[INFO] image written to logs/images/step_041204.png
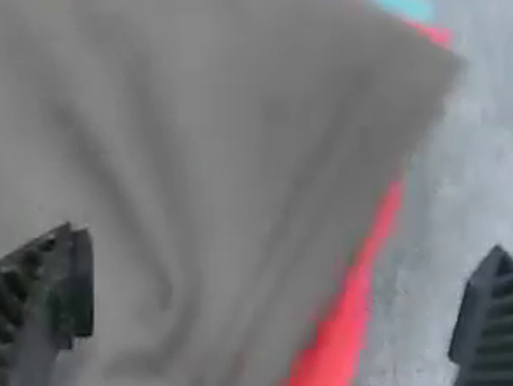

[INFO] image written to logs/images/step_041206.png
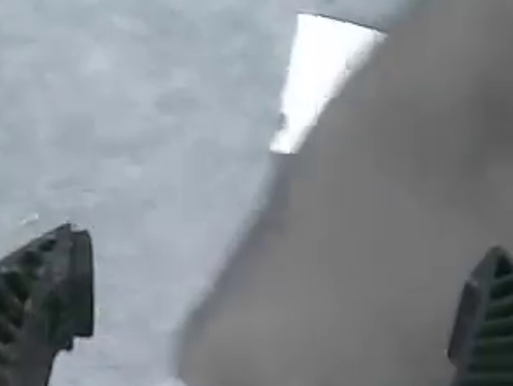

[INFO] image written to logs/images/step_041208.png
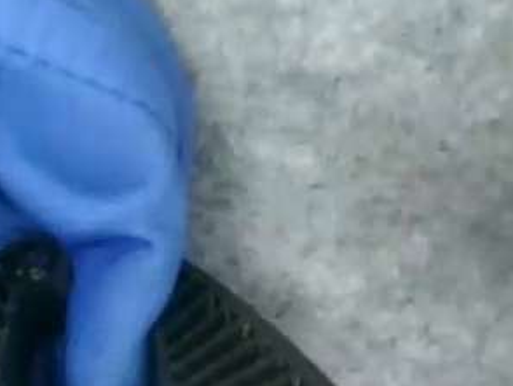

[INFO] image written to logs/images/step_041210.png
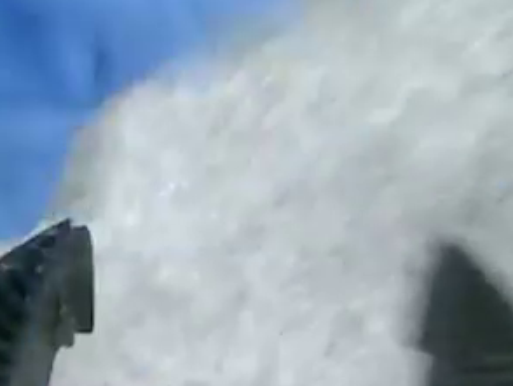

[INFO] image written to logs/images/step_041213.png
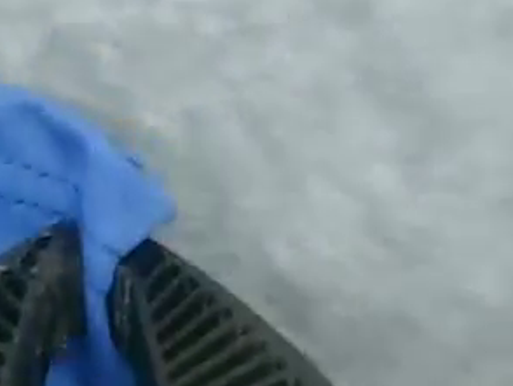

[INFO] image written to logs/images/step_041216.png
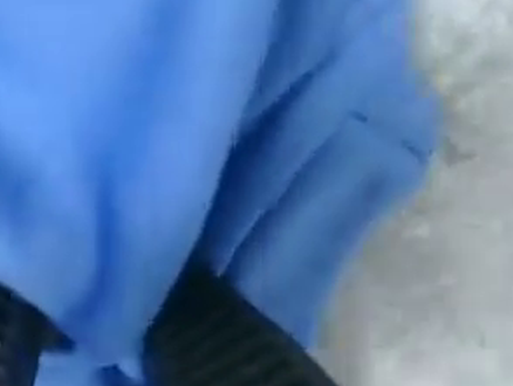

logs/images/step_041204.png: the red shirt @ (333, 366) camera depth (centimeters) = 23
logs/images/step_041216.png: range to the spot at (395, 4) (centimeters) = 10
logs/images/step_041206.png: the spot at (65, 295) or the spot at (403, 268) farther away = spot at (403, 268)
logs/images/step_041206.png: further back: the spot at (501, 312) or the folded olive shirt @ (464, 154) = folded olive shirt @ (464, 154)
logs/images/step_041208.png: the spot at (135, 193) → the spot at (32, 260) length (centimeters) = 2
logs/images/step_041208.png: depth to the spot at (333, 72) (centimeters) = 11
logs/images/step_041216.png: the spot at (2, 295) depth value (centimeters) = 11
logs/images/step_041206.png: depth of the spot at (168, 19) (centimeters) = 25
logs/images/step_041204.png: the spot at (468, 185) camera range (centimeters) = 32
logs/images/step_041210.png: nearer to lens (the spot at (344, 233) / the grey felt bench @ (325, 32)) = grey felt bench @ (325, 32)
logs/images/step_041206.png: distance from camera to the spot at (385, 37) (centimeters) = 25
